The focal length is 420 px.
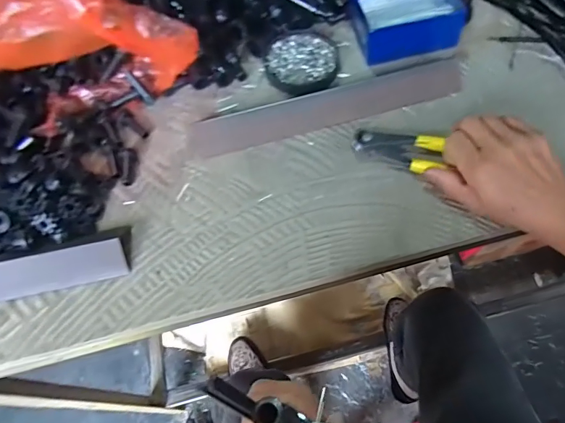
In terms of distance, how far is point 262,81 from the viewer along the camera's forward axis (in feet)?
1.60

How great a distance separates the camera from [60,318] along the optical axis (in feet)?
1.23

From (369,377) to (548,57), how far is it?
848 millimetres

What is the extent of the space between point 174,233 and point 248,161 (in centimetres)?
10.2

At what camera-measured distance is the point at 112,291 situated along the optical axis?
38.0cm

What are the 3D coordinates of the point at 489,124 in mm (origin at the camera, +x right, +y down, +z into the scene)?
(182, -76, 355)

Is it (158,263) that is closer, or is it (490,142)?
(490,142)

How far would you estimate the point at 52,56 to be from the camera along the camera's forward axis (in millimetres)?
443

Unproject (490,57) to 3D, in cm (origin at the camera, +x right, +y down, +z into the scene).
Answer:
(23.8, -17.6, 46.7)

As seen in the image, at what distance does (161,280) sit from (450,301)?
1.205 feet

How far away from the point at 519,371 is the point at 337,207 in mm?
936

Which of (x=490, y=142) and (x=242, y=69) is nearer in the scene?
(x=490, y=142)

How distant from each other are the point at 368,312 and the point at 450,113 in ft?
2.33

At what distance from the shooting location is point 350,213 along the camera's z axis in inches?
15.38

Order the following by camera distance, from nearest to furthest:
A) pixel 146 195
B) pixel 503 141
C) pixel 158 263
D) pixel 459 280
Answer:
pixel 503 141
pixel 158 263
pixel 146 195
pixel 459 280

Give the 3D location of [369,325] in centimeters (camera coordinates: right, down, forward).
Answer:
(22.9, 29.6, 105.4)

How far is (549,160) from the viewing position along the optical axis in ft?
1.09

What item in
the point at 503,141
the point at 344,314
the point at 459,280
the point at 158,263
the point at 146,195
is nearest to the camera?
the point at 503,141

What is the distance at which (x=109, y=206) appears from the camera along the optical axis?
1.387ft

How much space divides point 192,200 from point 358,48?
26.5cm

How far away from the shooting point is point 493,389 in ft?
1.56

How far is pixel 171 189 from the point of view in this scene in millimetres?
428

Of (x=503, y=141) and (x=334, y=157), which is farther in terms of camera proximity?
(x=334, y=157)
